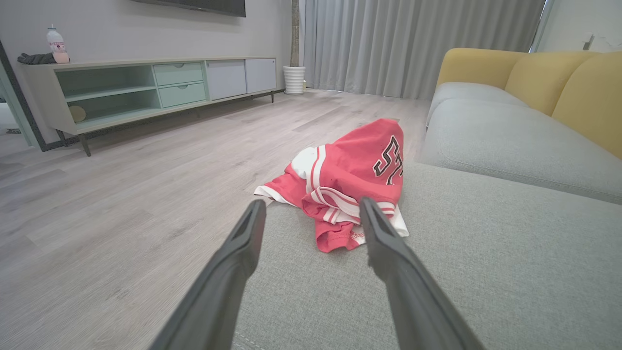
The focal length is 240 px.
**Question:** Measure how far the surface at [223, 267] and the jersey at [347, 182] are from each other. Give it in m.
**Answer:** 0.24 m

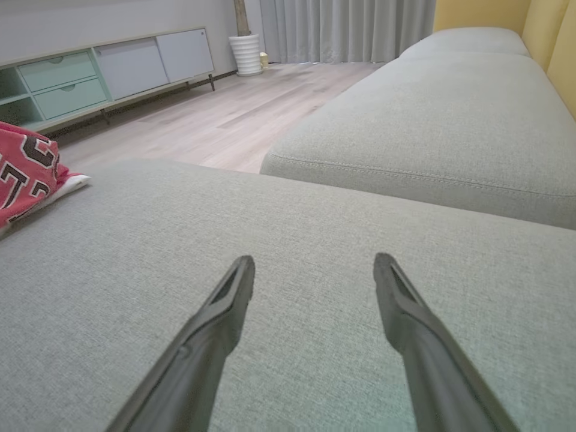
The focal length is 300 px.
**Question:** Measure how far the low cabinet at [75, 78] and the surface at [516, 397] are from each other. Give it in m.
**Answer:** 2.42 m

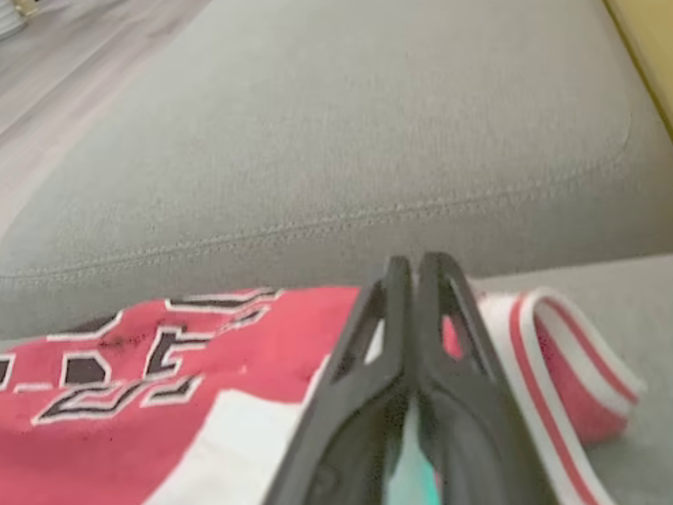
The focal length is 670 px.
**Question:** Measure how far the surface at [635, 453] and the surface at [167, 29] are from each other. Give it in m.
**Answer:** 2.51 m

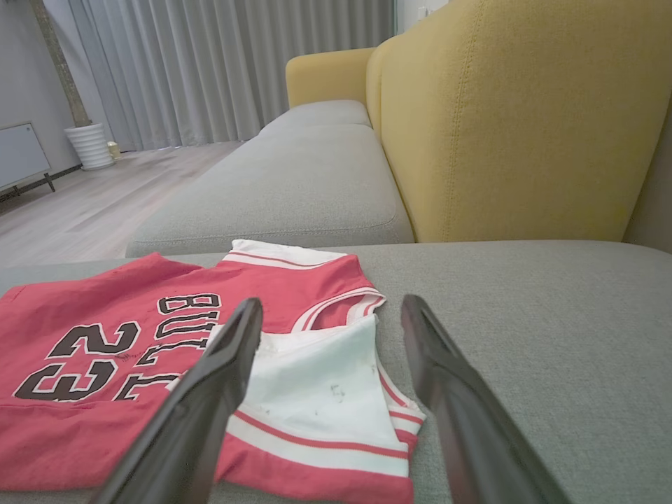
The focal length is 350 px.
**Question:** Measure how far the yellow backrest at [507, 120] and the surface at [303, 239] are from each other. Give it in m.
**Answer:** 0.35 m

